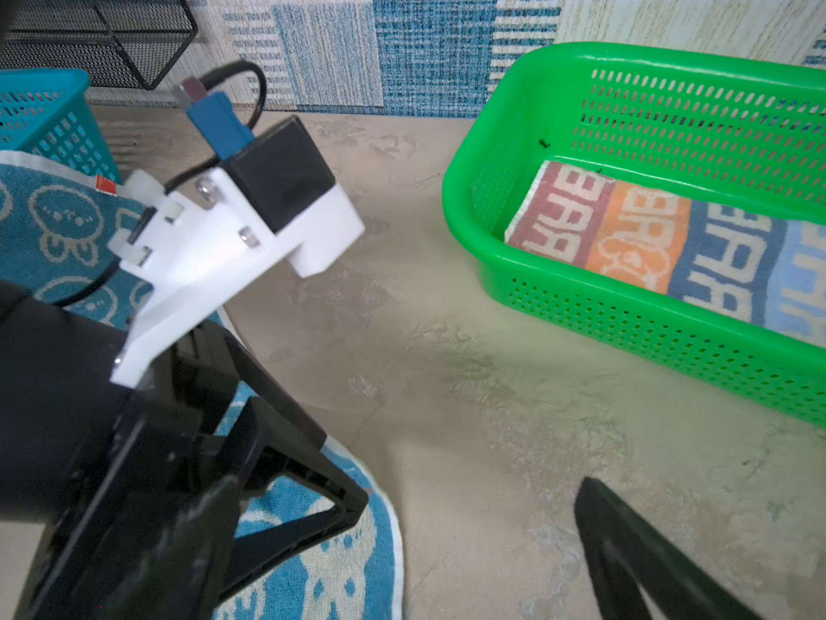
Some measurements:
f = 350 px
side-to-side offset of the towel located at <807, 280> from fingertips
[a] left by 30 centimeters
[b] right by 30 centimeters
[b] right by 30 centimeters
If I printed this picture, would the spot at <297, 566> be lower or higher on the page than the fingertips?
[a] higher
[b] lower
[b] lower
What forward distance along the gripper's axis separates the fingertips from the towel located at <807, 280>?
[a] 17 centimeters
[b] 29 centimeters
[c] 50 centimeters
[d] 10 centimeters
[a] 17 centimeters
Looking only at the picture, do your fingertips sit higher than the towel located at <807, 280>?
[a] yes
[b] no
[b] no
